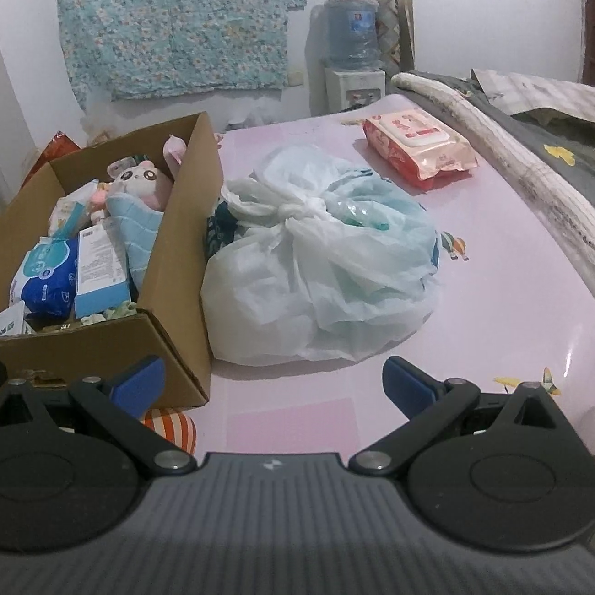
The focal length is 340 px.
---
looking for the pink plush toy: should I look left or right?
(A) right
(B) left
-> (B) left
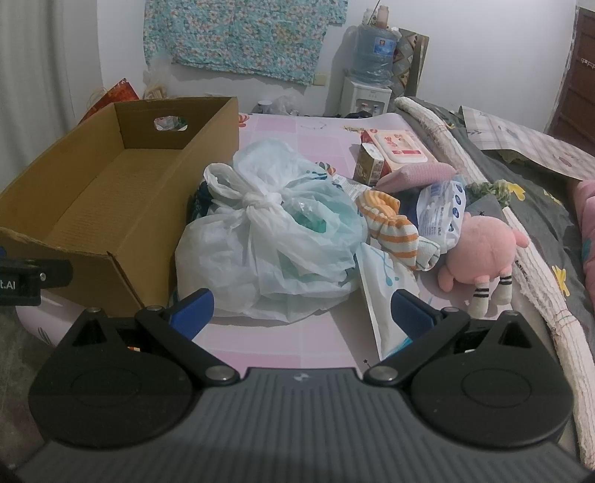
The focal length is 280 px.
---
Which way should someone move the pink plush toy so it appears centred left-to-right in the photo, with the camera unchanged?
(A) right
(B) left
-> (B) left
